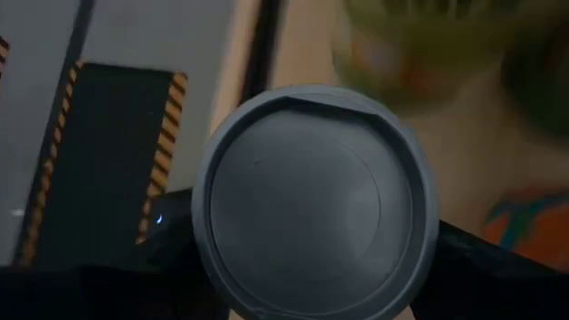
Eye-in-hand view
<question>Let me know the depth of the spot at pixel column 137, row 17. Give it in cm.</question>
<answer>123.6</answer>
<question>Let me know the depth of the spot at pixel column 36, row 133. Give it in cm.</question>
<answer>120.9</answer>
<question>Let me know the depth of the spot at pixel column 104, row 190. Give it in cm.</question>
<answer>111.3</answer>
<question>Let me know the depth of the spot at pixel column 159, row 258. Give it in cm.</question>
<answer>6.1</answer>
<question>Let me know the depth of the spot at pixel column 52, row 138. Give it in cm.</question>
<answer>119.0</answer>
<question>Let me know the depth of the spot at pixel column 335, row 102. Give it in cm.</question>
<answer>7.6</answer>
